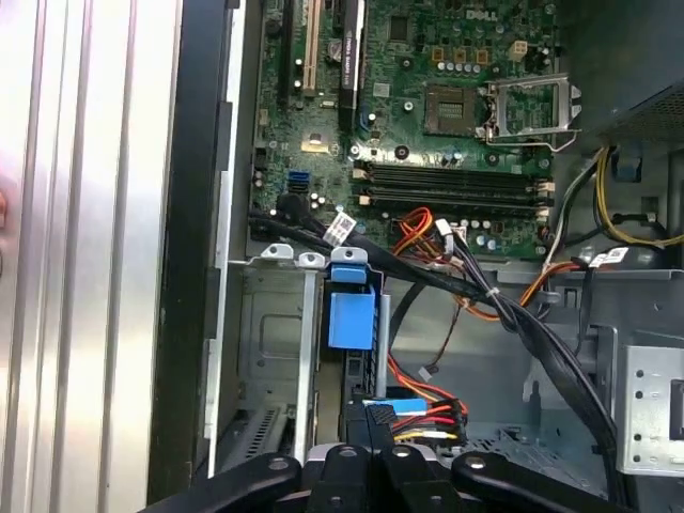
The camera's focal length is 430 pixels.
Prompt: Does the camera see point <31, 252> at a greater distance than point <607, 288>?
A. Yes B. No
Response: A

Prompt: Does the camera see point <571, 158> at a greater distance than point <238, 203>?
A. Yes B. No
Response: A

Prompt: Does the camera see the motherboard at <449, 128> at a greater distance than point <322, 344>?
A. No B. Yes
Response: B

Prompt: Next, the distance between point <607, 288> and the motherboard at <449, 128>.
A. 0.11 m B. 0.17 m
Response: B

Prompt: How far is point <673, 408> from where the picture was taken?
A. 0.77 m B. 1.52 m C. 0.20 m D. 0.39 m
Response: C

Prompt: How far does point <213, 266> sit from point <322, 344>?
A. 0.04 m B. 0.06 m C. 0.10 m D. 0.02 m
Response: B

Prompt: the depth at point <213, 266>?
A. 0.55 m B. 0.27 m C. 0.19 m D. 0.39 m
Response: C

